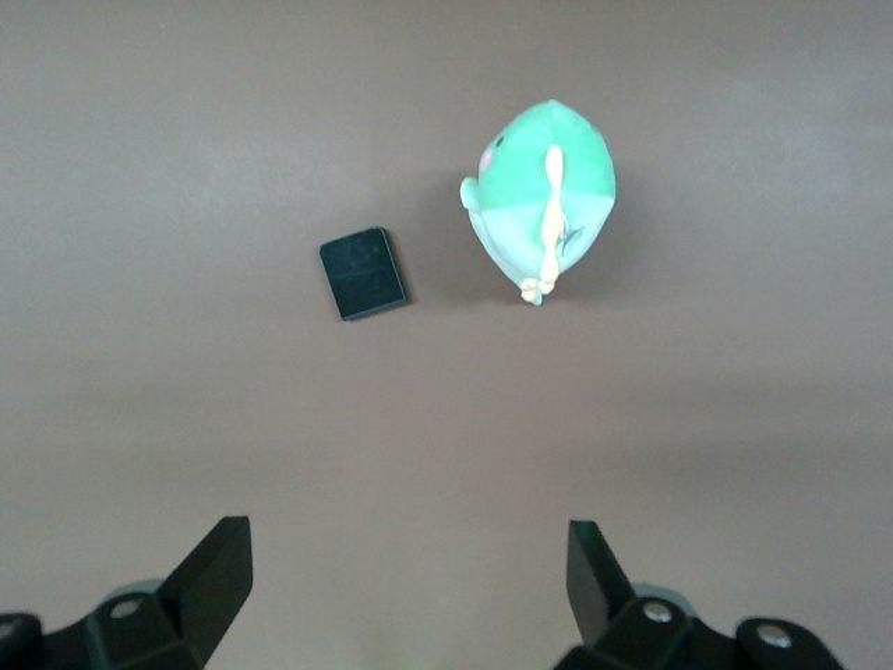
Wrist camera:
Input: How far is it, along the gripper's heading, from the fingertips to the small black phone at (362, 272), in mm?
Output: Around 418mm to go.
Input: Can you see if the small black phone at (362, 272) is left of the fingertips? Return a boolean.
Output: True
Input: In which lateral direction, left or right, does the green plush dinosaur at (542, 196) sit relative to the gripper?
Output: For the green plush dinosaur at (542, 196), it's right.
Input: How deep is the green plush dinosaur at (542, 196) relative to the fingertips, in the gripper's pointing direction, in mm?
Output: About 224mm along the axis.
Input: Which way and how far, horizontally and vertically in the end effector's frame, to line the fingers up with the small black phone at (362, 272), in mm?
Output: Go 78mm to the left and 80mm up.
